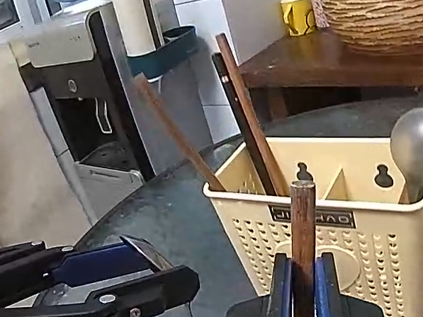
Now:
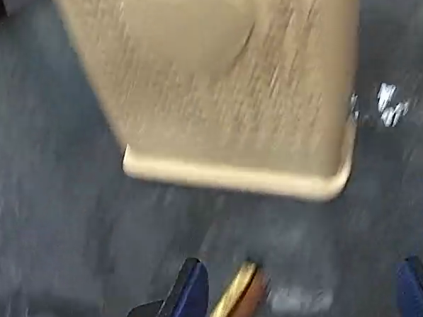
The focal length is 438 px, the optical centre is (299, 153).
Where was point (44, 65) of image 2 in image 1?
[198, 234]
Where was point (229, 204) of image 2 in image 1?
out of view
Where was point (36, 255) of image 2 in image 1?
out of view
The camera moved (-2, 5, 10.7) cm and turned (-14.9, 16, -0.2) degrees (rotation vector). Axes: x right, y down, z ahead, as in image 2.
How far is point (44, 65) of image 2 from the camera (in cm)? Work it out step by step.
In image 1: (198, 234)
Lens distortion: too large to triangulate
Depth by eye ≈ 34.5 cm
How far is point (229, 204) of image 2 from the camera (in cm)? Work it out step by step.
In image 1: out of view, so can't triangulate
Depth by eye ≈ 23.2 cm
